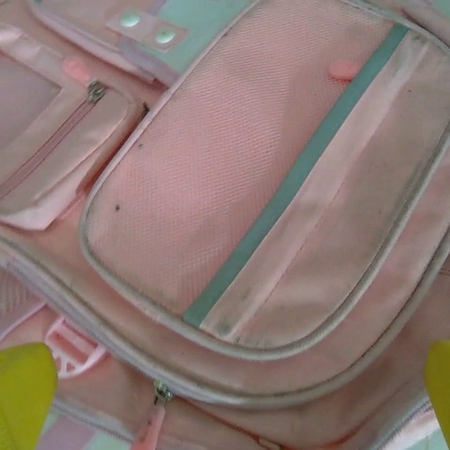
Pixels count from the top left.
gripper tip distance to the bag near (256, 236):
9.4 centimeters
